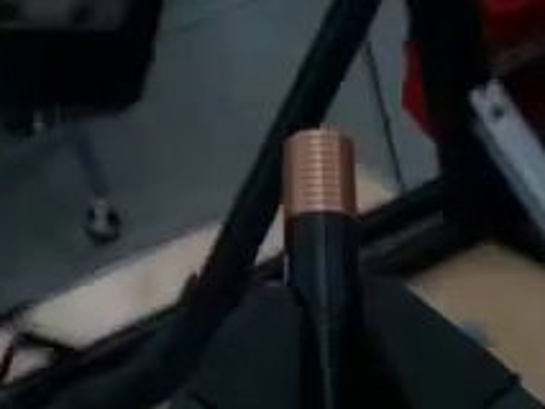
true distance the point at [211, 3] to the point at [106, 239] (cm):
204.2
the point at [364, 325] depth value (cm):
9.2
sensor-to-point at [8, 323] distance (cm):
59.0
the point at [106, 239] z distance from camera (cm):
247.1
